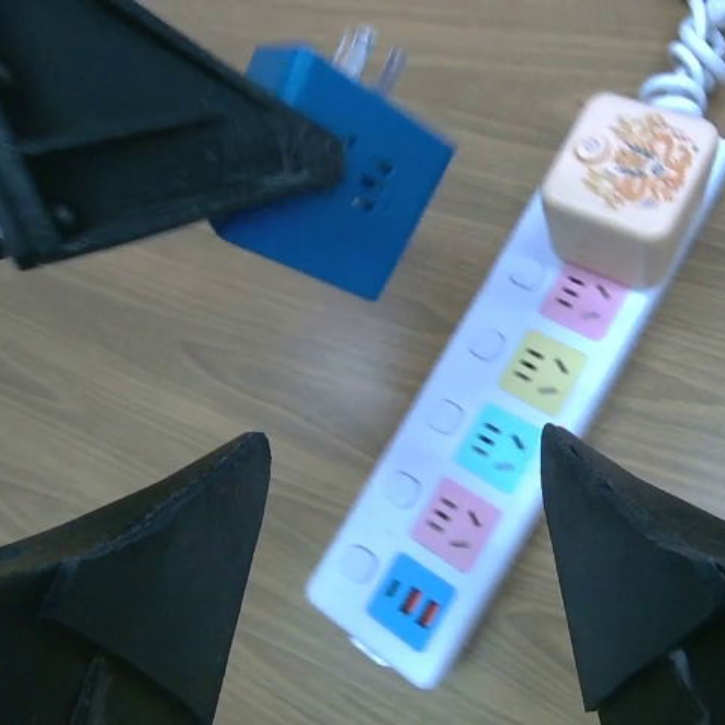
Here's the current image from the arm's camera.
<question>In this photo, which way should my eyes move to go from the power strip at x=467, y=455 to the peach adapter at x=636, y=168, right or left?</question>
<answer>right</answer>
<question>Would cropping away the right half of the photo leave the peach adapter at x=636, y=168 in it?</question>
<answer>no</answer>
